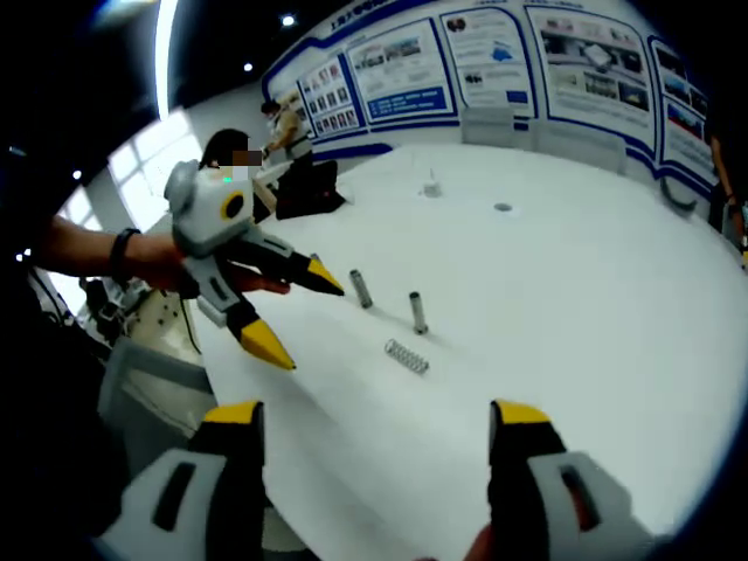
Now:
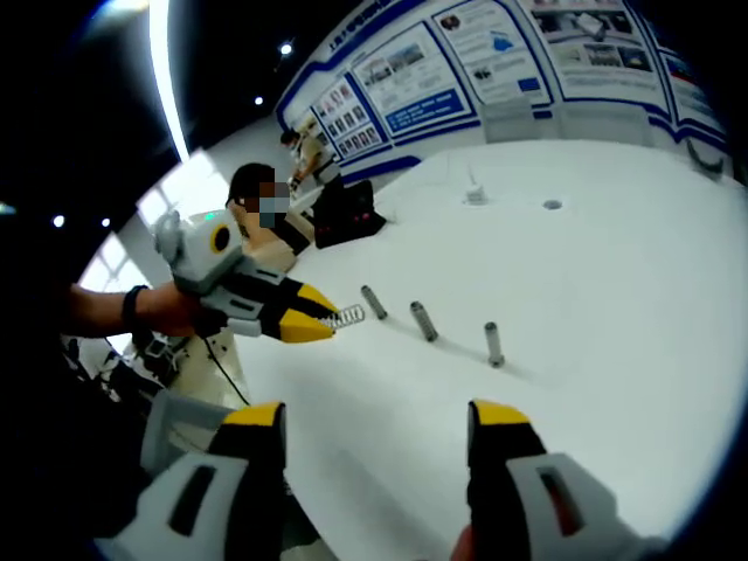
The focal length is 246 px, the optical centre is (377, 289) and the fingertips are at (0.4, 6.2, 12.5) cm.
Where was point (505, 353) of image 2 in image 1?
[428, 323]
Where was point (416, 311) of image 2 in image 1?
[354, 278]
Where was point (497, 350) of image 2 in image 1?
[421, 318]
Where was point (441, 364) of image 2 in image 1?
[374, 330]
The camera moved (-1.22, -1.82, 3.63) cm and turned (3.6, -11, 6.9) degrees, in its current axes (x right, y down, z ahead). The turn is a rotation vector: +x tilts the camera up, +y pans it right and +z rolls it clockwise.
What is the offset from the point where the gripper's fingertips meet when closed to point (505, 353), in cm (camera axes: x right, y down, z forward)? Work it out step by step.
In image 1: (428, 323)
Lens distortion: too large to triangulate
Depth by eye ≈ 22.2 cm
Right of the camera ≈ 13.1 cm
Down from the camera ≈ 6.5 cm
Offset = (right, down, depth) − fingertips = (13.1, 6.5, 22.2) − (0.4, 6.2, 12.5) = (12.7, 0.3, 9.7) cm
Between the fingers? no
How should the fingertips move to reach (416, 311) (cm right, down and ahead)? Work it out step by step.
In image 1: (354, 278)
Lens distortion: small
With the camera's turn undone = (354, 278) rotated by (-3.6, 11, -6.9) degrees = (401, 293)
Disparity in y = 293 − 311 = -18 px
Pixels from centre = 293 − 289 = 4 px
Depth = (focal length × move down − pixels from centre × move ahead) / disparity = (246 × (-1.82) − 4 × 3.63) / (-18) = (-447.72 − 14.52) / (-18) = -462.24 / (-18) = 25.7 cm
Right of the camera = (x − centre x) × depth / focal length = (416 − 377) × 25.7 / 246 = 4.1 cm
Down from the camera = (y − centre y) × depth / focal length = (311 − 289) × 25.7 / 246 = 2.3 cm
Offset = (right, down, depth) − fingertips = (4.1, 2.3, 25.7) − (0.4, 6.2, 12.5) = (3.7, -3.9, 13.2) cm
Between the fingers? no
